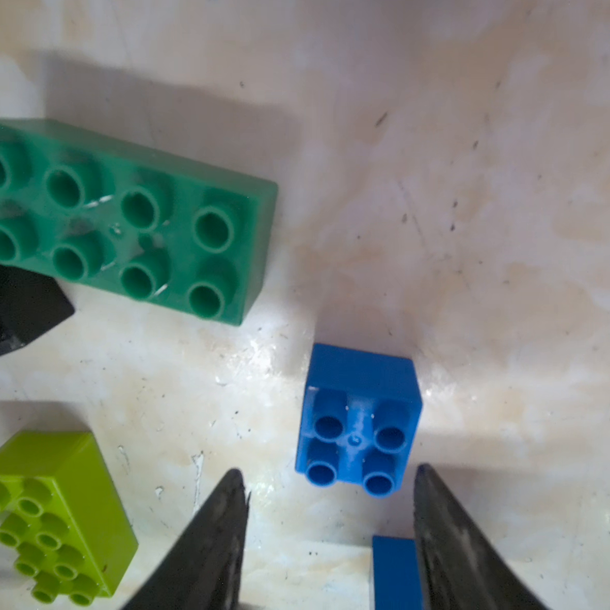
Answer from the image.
width of the blue brick at (361, 411)?
Answer: 30 millimeters
Distance between the blue brick at (361, 411) and the lime brick at (45, 482) please
Answer: 111 millimeters
From the camera's point of view, is the blue brick at (361, 411) or the lime brick at (45, 482) farther away?
Answer: the lime brick
